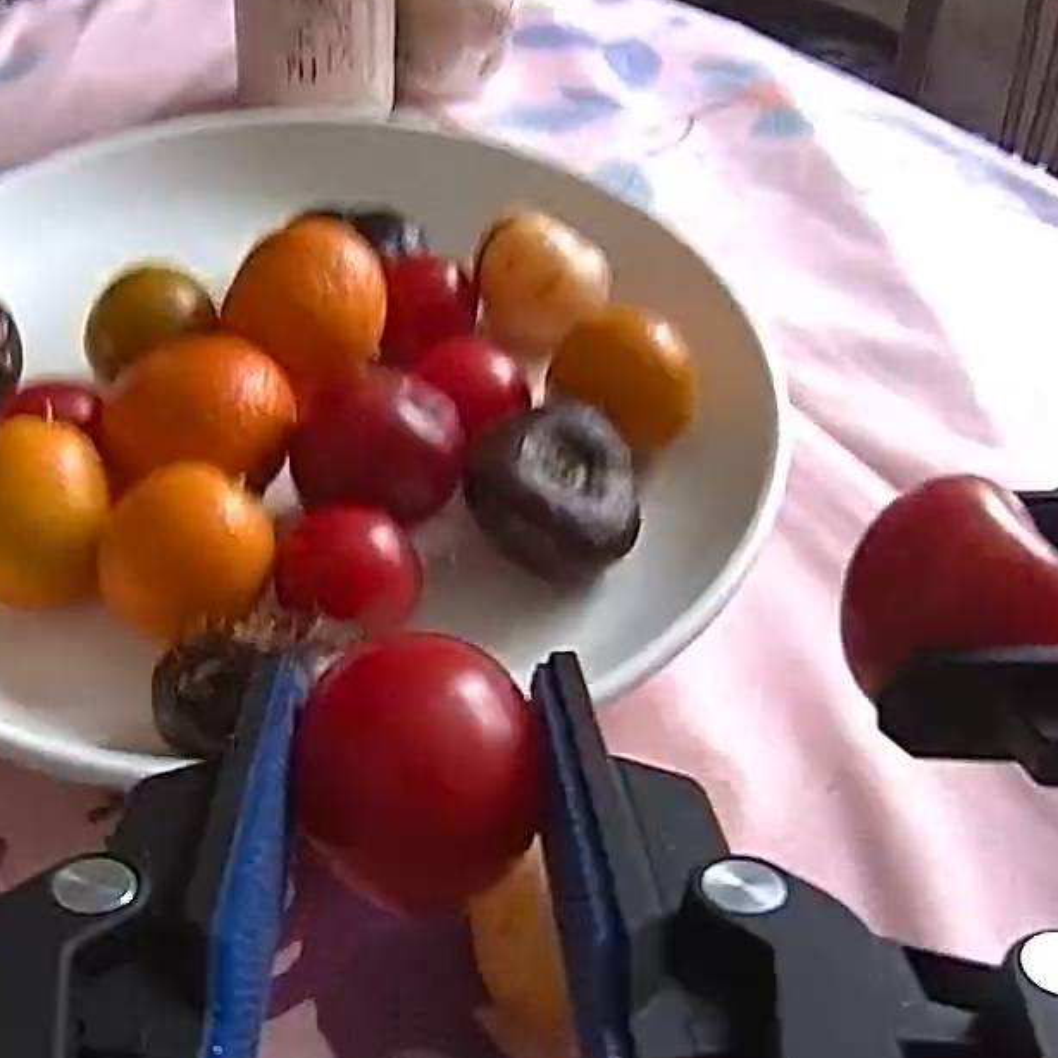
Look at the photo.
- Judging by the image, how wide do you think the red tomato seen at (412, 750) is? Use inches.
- 1.1 inches
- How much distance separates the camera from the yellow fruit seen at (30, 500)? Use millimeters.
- 212 millimeters
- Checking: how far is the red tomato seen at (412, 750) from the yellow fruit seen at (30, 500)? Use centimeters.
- 13.4 centimeters
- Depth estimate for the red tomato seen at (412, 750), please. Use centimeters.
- 10.5 centimeters
